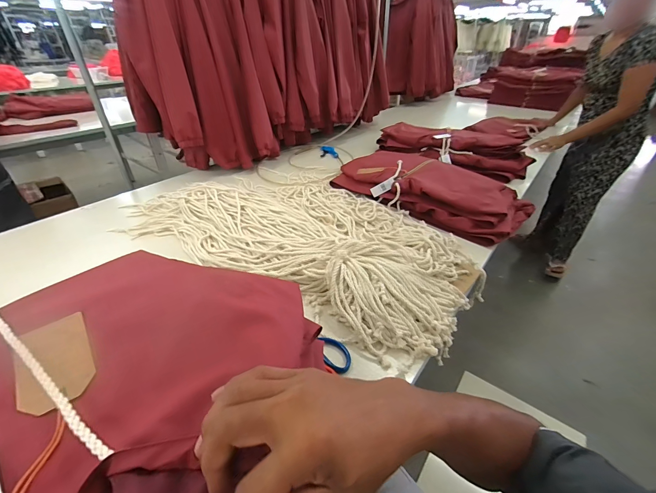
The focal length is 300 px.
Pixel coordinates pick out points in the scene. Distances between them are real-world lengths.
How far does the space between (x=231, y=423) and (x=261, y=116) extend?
122.7cm

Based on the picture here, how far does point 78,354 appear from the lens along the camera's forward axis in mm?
299

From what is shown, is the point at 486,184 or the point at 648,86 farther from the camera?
the point at 648,86

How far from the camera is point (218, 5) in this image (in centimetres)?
106.9

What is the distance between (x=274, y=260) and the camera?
0.743m

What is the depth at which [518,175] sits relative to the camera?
3.998ft

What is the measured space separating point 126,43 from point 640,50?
6.424 ft

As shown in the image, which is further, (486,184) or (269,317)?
(486,184)

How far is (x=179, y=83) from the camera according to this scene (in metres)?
1.029

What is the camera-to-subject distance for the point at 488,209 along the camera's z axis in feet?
2.875

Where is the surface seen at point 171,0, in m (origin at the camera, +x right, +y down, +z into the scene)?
(-0.504, -0.789, 0.967)

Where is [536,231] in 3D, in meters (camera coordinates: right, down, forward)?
(1.451, -0.106, 2.090)

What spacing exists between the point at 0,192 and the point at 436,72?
2854 mm

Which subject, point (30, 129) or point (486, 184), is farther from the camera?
point (30, 129)

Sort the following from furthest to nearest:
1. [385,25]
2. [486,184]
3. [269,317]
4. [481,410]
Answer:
[385,25] → [486,184] → [269,317] → [481,410]

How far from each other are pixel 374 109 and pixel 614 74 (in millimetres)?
1095

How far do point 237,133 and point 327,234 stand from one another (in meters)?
0.659

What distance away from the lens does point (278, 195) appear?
109.0 cm

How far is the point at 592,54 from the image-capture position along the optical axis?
1.483 m

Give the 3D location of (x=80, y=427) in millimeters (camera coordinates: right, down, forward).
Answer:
(-195, 143, 237)

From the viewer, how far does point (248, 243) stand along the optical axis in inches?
31.15

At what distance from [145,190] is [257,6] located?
2.730ft

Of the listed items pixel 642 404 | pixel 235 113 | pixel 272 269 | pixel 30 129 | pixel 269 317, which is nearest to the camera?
pixel 269 317
